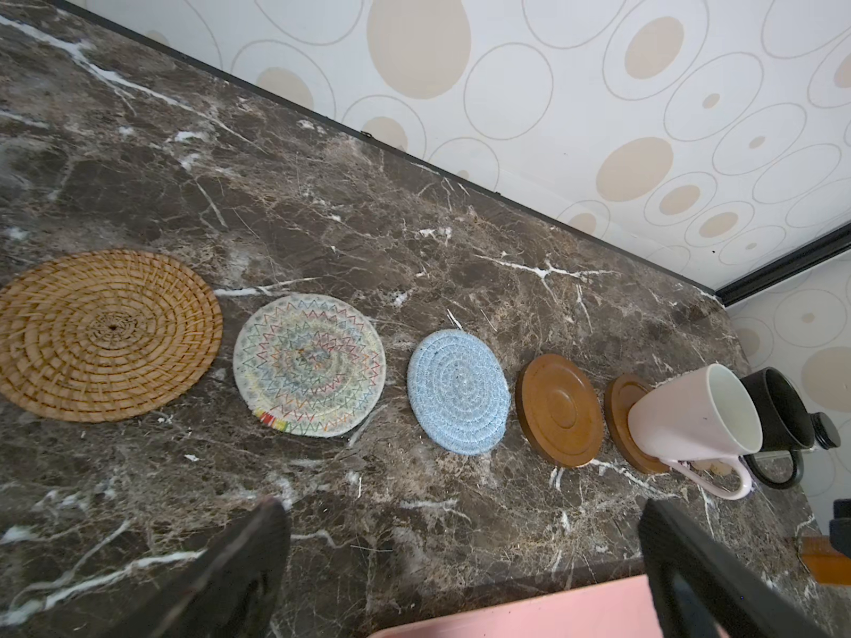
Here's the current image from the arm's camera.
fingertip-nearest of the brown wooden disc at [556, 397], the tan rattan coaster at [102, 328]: the tan rattan coaster
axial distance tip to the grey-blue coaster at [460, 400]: 7.6 inches
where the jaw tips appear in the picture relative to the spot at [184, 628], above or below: above
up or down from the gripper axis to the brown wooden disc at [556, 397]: down
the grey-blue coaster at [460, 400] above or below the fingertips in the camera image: above
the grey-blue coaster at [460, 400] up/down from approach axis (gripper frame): 4.5 inches down
